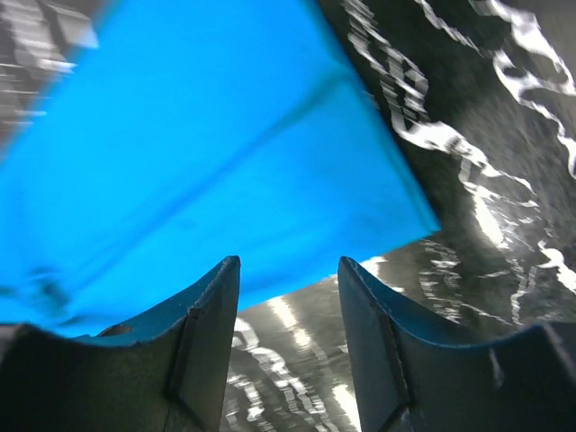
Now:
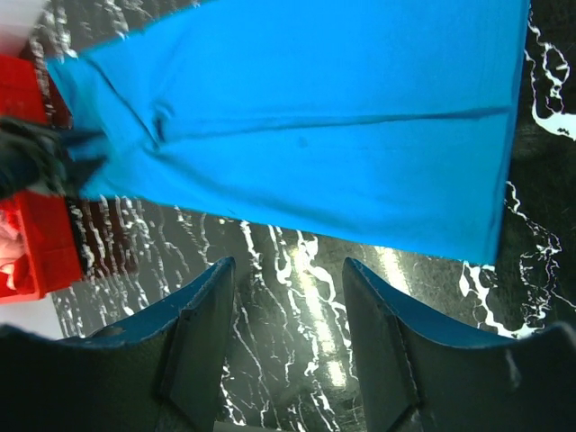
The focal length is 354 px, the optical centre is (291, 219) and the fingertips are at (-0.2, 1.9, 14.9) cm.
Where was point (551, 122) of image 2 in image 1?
[415, 135]
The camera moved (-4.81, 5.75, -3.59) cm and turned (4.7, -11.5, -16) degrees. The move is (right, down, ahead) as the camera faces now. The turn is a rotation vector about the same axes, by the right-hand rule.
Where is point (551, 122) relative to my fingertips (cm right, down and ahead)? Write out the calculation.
Match in image 1: (415, 135)
Lens distortion: small
With the camera's turn undone = (415, 135) rotated by (-4.7, 11.5, 16) degrees = (516, 209)
Disparity in y = 209 - 122 = 87 px
Pixels from centre = 209 - 219 = -10 px
Depth = (focal length * move down - pixels from centre * move ahead) / disparity = (354 * 5.75 - (-10) * (-3.59)) / 87 = (2035.5 - 35.9) / 87 = 1999.6 / 87 = 23.0 cm
Right of the camera ≈ 17.1 cm
Down from the camera ≈ -6.4 cm
Offset = (right, down, depth) - fingertips = (17.1, -6.4, 23.0) - (-0.2, 1.9, 14.9) = (17.3, -8.3, 8.1) cm
Would the fingertips close on that exact spot? no
